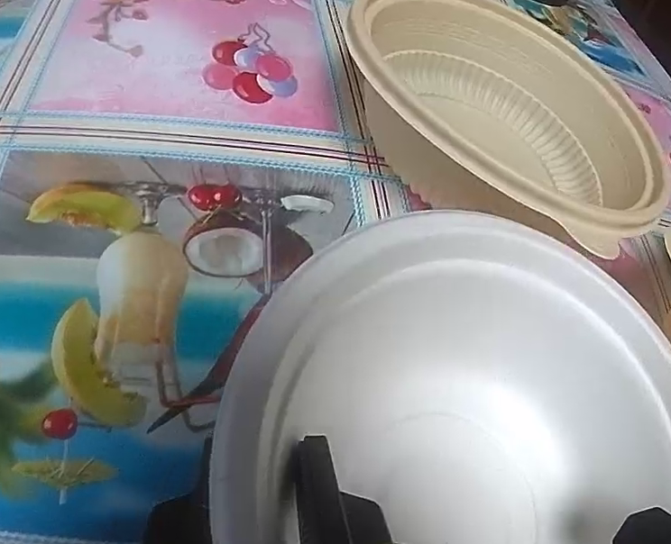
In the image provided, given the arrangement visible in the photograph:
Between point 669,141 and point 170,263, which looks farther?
point 669,141

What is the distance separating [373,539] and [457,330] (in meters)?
0.07

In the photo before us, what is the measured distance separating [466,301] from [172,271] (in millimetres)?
86

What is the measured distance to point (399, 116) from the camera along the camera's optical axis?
0.560 feet

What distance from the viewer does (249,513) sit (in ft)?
0.28

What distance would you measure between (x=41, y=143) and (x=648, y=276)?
267 millimetres

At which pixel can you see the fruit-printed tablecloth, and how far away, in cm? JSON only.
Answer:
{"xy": [111, 62], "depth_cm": 21.3}

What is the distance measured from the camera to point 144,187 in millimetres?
178

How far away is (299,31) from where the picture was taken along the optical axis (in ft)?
0.86

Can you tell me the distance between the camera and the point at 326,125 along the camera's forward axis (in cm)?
22.2

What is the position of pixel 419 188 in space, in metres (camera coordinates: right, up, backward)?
(0.030, 0.030, -0.197)

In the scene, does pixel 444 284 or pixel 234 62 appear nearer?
pixel 444 284

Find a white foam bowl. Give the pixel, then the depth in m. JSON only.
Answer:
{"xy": [472, 386], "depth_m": 0.153}

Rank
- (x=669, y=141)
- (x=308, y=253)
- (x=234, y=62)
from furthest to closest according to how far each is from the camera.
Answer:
(x=669, y=141)
(x=234, y=62)
(x=308, y=253)

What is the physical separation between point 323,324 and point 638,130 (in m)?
0.19

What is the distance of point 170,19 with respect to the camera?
0.24 meters

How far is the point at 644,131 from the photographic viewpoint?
22.0 cm

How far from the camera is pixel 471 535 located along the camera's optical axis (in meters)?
0.14

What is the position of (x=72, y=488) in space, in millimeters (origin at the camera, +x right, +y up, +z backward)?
(-65, -54, -120)
